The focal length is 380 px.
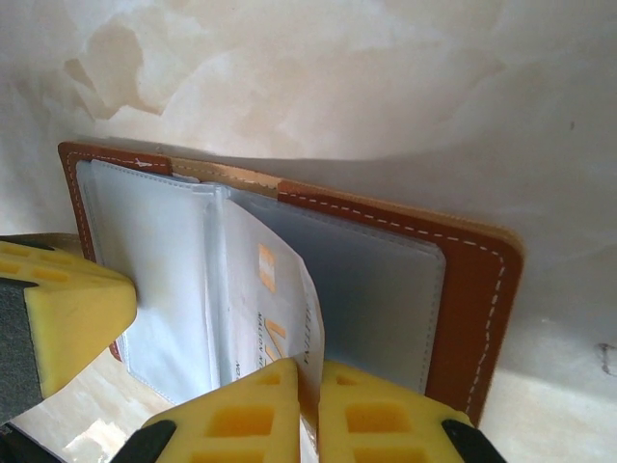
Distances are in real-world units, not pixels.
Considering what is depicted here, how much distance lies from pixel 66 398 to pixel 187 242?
0.208 m

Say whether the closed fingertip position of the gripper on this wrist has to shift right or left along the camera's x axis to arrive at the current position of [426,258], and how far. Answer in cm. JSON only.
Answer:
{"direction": "right", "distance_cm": 2.7}

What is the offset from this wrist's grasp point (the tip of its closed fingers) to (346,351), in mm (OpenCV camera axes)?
(10, -2, 15)

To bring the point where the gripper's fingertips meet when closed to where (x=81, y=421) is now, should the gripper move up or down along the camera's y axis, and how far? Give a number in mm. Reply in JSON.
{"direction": "down", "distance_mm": 88}

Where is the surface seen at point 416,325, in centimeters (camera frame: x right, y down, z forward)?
(2.7, 2.2, 9.4)

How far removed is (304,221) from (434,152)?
0.119 ft

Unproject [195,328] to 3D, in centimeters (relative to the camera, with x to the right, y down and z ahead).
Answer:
(-3.9, 3.2, 13.1)

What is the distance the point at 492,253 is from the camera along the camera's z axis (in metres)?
0.081

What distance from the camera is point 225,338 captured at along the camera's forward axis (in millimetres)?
127

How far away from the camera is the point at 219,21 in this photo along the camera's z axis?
0.316ft

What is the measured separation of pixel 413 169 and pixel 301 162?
1.15 inches

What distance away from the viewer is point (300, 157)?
99 millimetres

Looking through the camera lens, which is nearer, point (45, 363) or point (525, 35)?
point (525, 35)

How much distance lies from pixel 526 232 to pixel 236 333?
0.087 meters

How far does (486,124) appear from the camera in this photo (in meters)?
0.076

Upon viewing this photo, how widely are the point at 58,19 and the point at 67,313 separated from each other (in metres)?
0.096

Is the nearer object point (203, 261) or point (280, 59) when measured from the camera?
point (280, 59)

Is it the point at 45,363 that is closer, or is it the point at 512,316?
the point at 512,316

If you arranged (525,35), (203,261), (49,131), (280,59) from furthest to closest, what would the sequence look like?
(49,131) > (203,261) > (280,59) > (525,35)

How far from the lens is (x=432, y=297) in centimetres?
9.0

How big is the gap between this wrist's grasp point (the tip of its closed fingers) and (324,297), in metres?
0.022

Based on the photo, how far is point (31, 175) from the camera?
16.8 centimetres

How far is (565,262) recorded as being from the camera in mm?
78

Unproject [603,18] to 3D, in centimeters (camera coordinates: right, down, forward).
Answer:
(4.9, -3.6, 6.2)

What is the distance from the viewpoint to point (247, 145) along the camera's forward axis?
10.6 cm

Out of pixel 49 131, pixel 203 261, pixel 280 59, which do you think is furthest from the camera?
pixel 49 131

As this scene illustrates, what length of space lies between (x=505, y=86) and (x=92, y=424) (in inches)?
11.39
